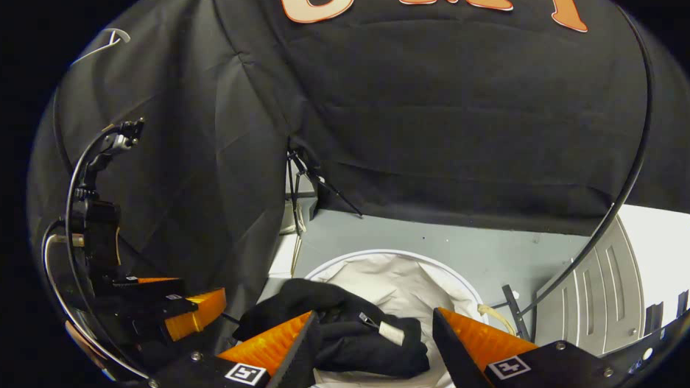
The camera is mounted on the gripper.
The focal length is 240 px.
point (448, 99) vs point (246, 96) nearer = point (448, 99)
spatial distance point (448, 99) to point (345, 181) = 65 centimeters
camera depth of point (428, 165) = 90 centimeters
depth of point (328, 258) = 111 centimeters
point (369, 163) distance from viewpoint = 102 centimeters
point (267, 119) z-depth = 98 centimeters
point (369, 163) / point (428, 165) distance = 26 centimeters
